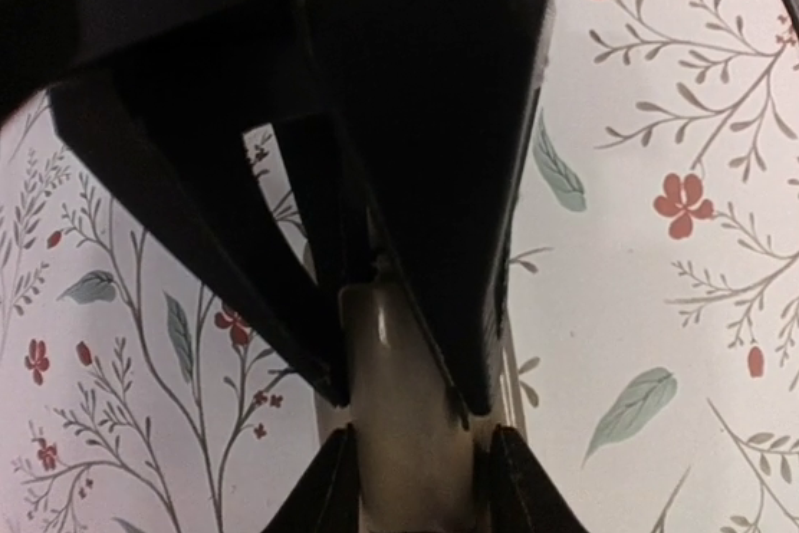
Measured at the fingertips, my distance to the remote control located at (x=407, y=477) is 1 centimetre.
